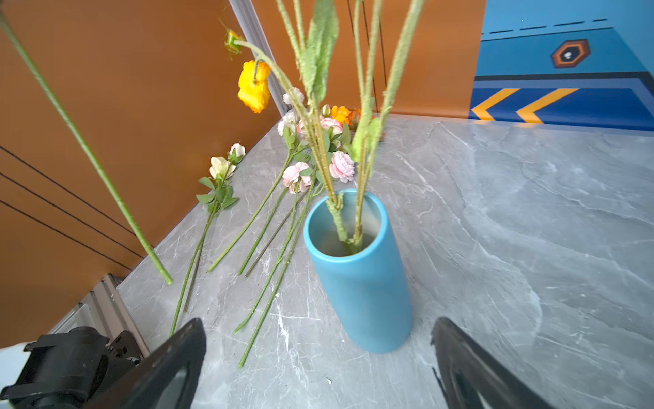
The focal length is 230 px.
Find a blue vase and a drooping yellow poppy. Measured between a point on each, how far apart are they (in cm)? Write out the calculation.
Blue vase: at (364, 278), depth ≈ 18.0 cm
Drooping yellow poppy: at (253, 92), depth ≈ 32.3 cm
Offset across the image ≈ 23.5 cm
Depth offset = 32.3 - 18.0 = 14.3 cm
Straight-line distance = sqrt(offset across the image^2 + depth offset^2) = sqrt(23.5^2 + 14.3^2) = 27.5 cm
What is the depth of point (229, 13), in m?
0.667
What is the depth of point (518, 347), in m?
0.269
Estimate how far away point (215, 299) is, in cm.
44.2
